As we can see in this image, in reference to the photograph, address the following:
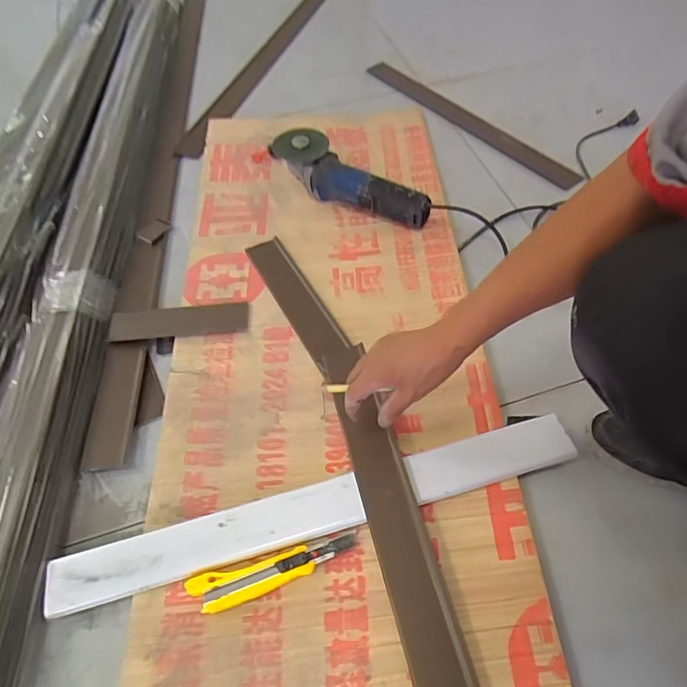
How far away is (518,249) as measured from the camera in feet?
1.399

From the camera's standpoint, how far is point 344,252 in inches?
33.74

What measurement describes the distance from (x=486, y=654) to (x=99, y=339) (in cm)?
67.8

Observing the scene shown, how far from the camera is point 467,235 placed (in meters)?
0.865

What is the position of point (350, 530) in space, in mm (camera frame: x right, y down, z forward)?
(10, 217, 550)

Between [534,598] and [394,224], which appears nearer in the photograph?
[534,598]

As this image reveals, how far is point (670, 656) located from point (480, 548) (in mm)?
207

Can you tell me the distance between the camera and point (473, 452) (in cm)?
57.6

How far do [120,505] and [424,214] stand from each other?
0.640 meters

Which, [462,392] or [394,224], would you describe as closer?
[462,392]

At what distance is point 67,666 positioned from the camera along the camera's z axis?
0.519m

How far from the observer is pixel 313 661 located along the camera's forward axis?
48.5 cm

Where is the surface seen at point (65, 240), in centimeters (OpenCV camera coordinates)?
(-50.7, -18.6, 95.4)

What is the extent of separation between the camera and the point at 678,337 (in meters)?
0.277

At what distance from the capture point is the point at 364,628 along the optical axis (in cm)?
49.5

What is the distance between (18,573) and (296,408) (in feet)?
1.195

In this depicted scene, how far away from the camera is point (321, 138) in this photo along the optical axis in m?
0.925

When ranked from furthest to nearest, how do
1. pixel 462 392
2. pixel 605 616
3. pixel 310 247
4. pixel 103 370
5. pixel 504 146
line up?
pixel 504 146, pixel 310 247, pixel 103 370, pixel 462 392, pixel 605 616

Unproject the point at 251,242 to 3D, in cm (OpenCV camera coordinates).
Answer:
(-16.2, -18.0, 90.9)

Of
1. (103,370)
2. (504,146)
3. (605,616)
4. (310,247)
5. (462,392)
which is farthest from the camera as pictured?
(504,146)

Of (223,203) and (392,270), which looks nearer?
(392,270)

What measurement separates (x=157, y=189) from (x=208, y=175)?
0.161 metres

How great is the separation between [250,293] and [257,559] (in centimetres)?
42.3
